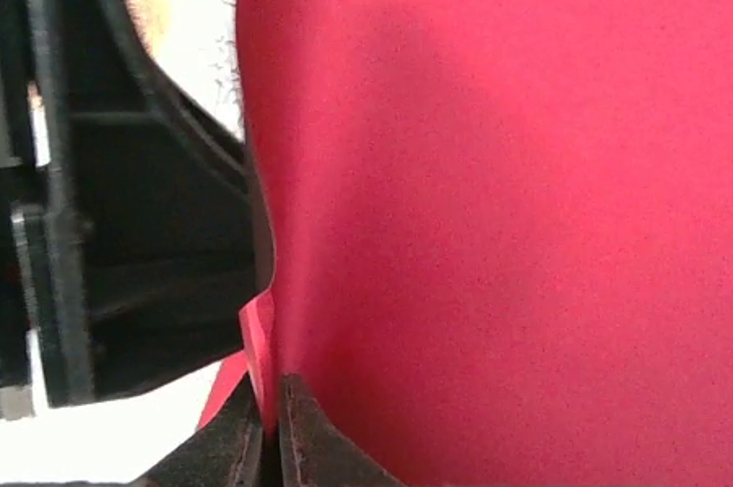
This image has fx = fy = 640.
Measured from the fingertips, the paper near (x=520, y=193) is 7.9 cm away.
